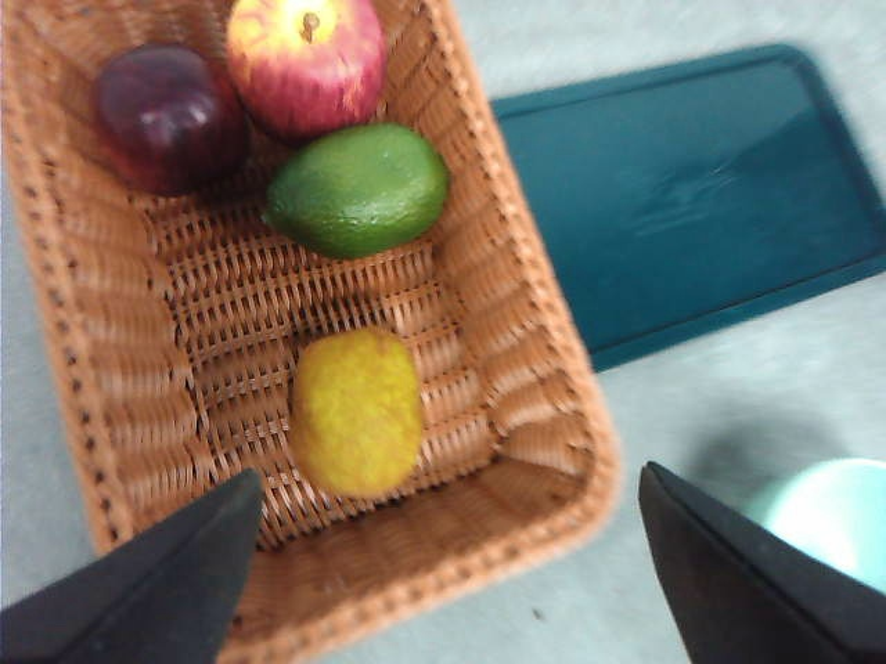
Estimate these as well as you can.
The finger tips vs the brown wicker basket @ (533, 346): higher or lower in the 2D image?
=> lower
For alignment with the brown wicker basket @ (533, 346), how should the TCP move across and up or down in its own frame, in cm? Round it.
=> 3 centimetres right, then 3 centimetres down
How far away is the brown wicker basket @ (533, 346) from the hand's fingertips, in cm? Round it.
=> 16 centimetres
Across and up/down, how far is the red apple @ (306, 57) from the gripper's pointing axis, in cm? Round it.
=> 6 centimetres left, then 9 centimetres up
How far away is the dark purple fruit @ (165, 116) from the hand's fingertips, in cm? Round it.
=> 21 centimetres
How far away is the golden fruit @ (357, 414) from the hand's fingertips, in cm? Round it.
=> 13 centimetres
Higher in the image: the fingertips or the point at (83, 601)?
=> the fingertips
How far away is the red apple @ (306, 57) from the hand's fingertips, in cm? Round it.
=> 21 centimetres
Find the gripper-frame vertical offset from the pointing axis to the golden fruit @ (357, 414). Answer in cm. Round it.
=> 5 centimetres down
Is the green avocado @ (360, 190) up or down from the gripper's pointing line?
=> up
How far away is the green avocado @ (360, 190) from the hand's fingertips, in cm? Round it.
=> 17 centimetres
